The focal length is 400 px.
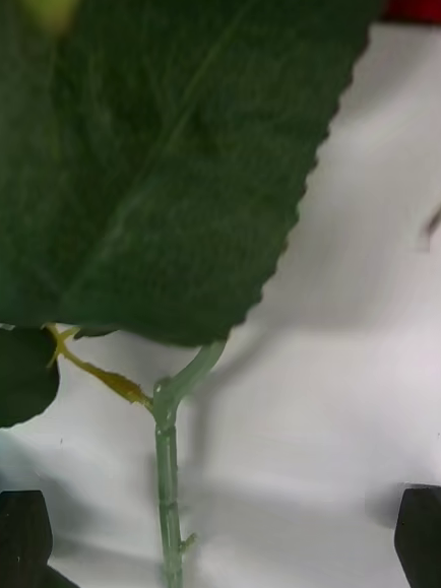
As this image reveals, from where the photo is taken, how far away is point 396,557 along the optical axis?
104 mm

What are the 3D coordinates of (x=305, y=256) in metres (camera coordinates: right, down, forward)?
(0.018, -0.008, 0.083)

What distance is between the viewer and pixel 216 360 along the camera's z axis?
0.097 metres

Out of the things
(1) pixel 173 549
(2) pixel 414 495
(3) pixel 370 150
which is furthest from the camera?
(1) pixel 173 549

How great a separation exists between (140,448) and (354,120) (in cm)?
10.2

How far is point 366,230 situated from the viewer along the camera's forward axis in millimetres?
78

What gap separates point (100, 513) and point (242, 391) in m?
0.080

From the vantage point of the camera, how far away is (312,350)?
90mm

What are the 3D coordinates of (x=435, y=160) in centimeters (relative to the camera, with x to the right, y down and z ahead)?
(3.8, -2.3, 7.1)

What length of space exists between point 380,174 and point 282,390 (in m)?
0.053

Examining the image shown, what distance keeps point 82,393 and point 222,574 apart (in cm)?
7.5

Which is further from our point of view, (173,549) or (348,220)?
(173,549)

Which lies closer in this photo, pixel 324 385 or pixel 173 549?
pixel 324 385

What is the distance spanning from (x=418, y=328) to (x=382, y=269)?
0.047 feet

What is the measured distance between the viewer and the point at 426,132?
0.228 ft

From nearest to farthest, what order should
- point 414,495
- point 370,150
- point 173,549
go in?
point 370,150, point 414,495, point 173,549

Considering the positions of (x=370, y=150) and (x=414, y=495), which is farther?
(x=414, y=495)

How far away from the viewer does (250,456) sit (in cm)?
10.6

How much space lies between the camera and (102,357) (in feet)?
0.366

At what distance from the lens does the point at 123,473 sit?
0.411 ft

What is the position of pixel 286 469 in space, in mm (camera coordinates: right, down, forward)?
(17, 47, 104)

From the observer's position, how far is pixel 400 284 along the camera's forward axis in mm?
79
